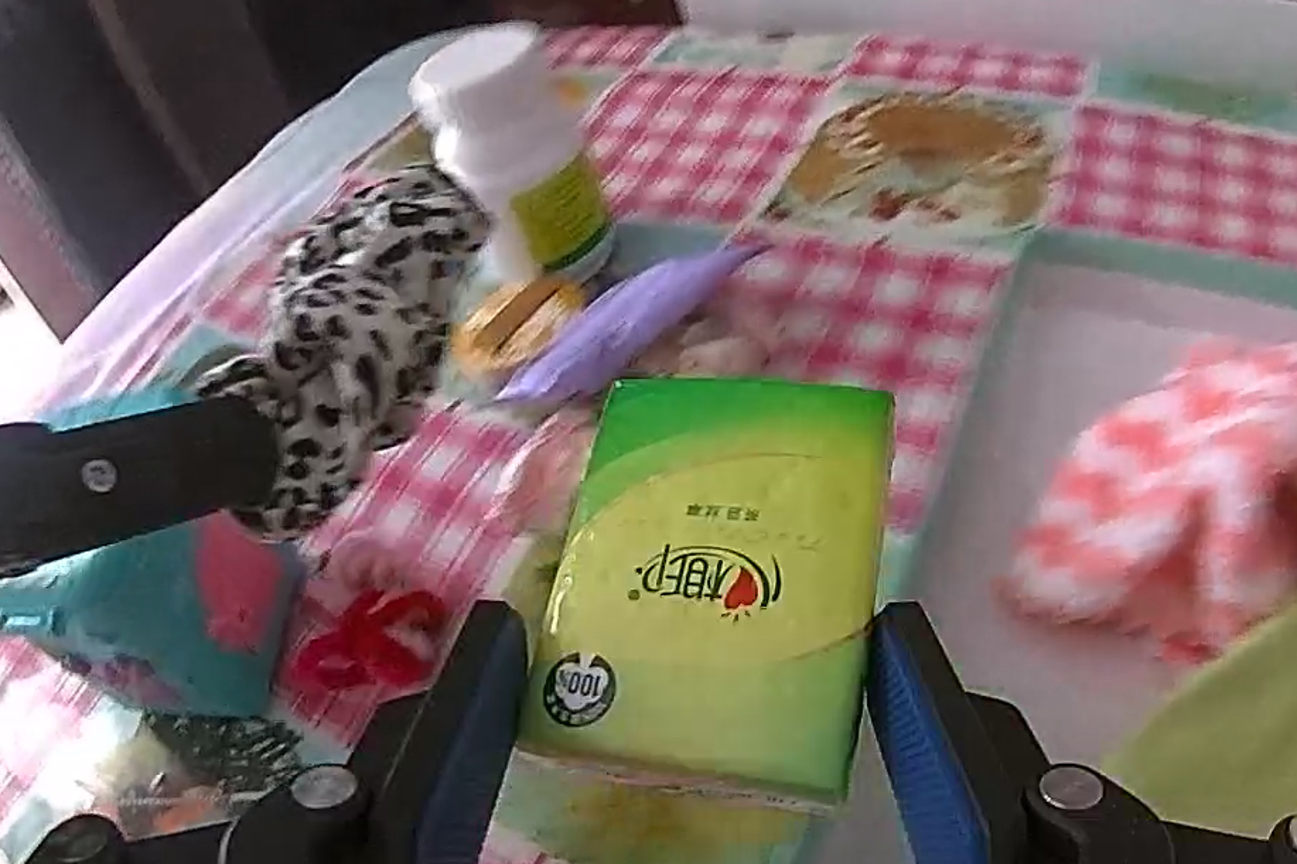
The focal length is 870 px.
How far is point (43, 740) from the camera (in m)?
0.242
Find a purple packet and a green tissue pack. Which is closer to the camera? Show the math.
Purple packet: pixel (627, 320), depth: about 27.1 cm
Green tissue pack: pixel (719, 552), depth: about 11.9 cm
Compare the depths: 11.9 < 27.1
Closer: green tissue pack
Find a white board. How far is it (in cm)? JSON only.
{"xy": [993, 9], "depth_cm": 44.4}
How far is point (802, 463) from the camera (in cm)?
12.5
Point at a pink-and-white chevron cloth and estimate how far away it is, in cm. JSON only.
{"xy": [1225, 491], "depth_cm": 15.1}
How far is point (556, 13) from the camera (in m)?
0.761
